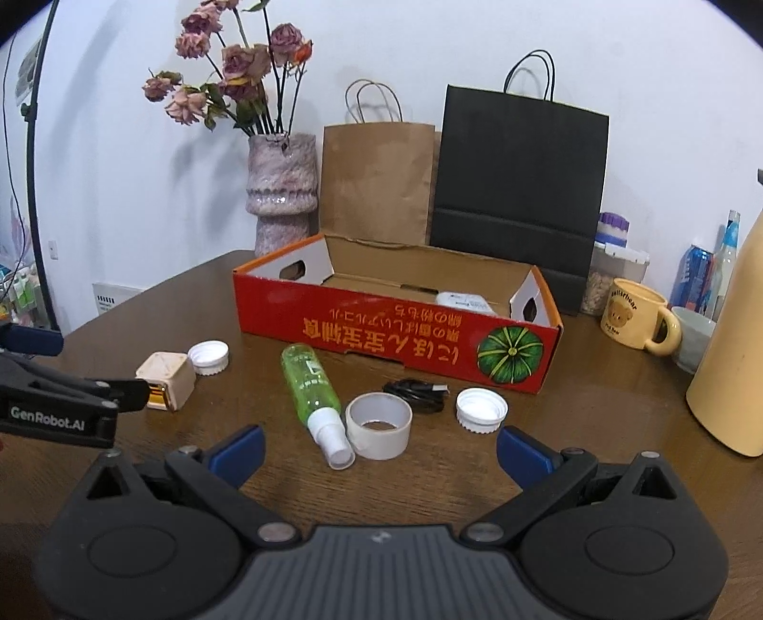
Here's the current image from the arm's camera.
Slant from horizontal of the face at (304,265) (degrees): 78 deg
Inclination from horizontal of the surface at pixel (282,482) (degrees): 0 deg
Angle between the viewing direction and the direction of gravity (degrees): 67 deg
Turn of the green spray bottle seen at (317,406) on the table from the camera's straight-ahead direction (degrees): 27 deg
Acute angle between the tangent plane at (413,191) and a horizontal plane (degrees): 80 deg
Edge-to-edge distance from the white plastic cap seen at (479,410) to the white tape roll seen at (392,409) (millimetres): 44 mm
